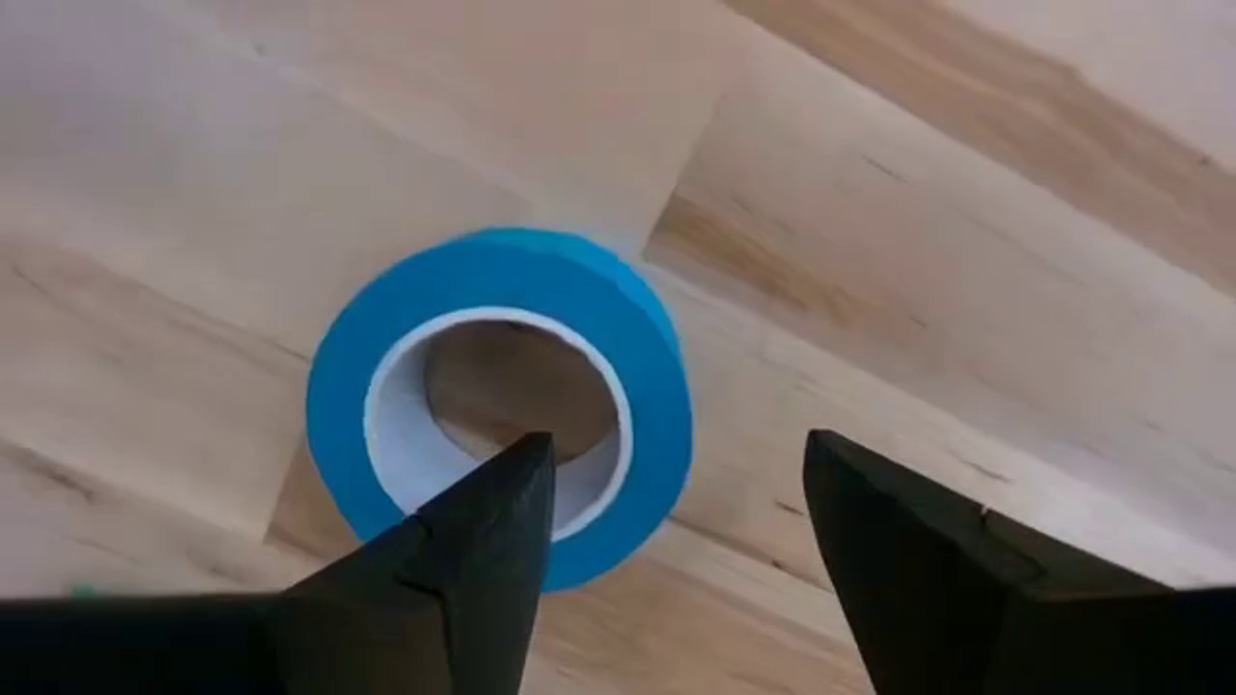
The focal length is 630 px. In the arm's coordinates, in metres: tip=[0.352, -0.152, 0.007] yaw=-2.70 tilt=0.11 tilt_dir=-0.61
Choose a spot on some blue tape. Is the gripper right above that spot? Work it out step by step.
Blue tape: pixel (499, 394)
Where the gripper would land: (690, 450)
Offset right in the picture ≈ -0.038 m
Offset up in the picture ≈ 0.005 m
Picture right, in the arm's axes = (cos(yaw), sin(yaw)) = (cos(-2.70), sin(-2.70)) = (-0.904, -0.427)
Picture up, in the arm's axes = (-sin(yaw), cos(yaw)) = (0.427, -0.904)
Move = offset right × picture right + offset up × picture up = -0.038 × (-0.904, -0.427) + 0.005 × (0.427, -0.904) = (0.036, 0.012) m
New position = tip + move = (0.352, -0.152) + (0.036, 0.012) = (0.388, -0.140) m
Length of the move = √(0.036² + 0.012²) = 0.038 m
Lined up (within 0.02 m)? 0.038 ≥ 0.02, so no
